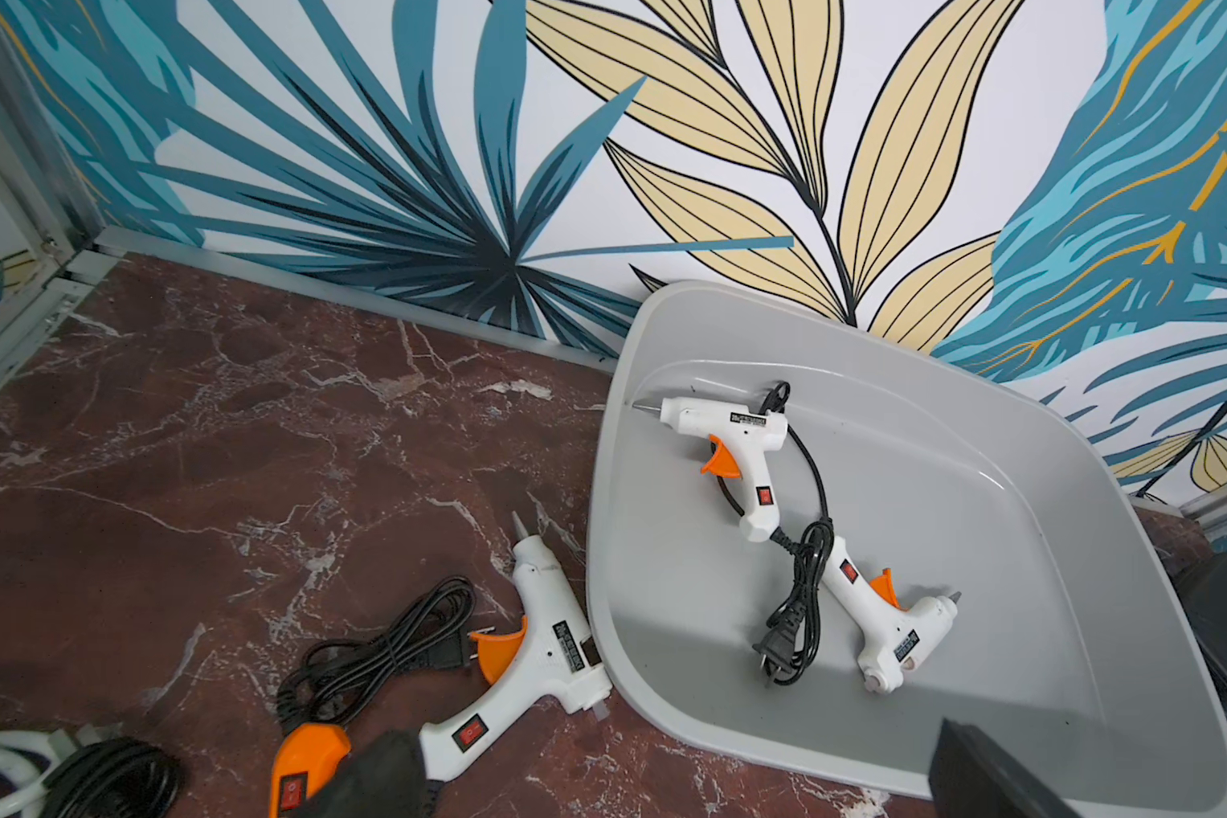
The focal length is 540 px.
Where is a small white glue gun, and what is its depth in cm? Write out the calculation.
Position in the image: (746, 434)
Opposite edges: (700, 471), (769, 412)
Size in the image = sqrt((769 - 700)^2 + (471 - 412)^2) = 91 px
Actual size: about 7.3 cm
Depth = focal length * actual size / size in the image = 540 * 7.3 / 91 = 43.3 cm
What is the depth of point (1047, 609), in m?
0.491
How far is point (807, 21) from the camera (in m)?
0.316
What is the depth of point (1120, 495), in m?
0.479
